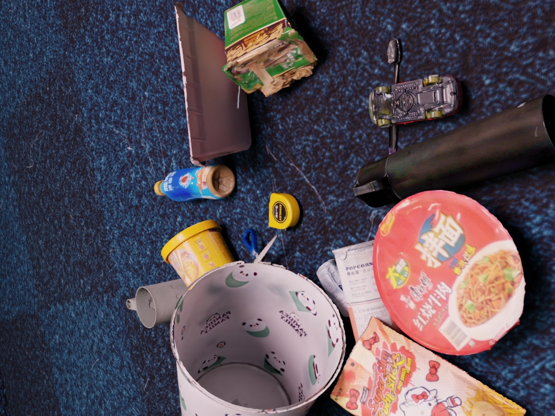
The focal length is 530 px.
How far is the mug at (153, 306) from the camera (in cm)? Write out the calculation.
Edges: (127, 307), (186, 286)
Real size ≈ 13.1 cm
Size in the image = √((186 − 127)² + (307 − 286)²) = 63 px
Depth = focal length × real size ÷ size in the image = 530 × 13.1 ÷ 63 = 110.2 cm
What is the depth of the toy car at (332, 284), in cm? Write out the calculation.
Edges: (327, 260), (346, 317)
Real size ≈ 8.8 cm
Size in the image = √((346 − 327)² + (317 − 260)²) = 60 px
Depth = focal length × real size ÷ size in the image = 530 × 8.8 ÷ 60 = 77.7 cm
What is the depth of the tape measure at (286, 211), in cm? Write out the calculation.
Edges: (283, 193), (283, 229)
Real size ≈ 5.9 cm
Size in the image = 229 − 193 = 36 px
Depth = focal length × real size ÷ size in the image = 530 × 5.9 ÷ 36 = 86.9 cm
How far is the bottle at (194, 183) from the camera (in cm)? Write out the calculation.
Edges: (153, 186), (235, 180)
Real size ≈ 15.7 cm
Size in the image = √((235 − 153)² + (186 − 180)²) = 82 px
Depth = focal length × real size ÷ size in the image = 530 × 15.7 ÷ 82 = 101.5 cm
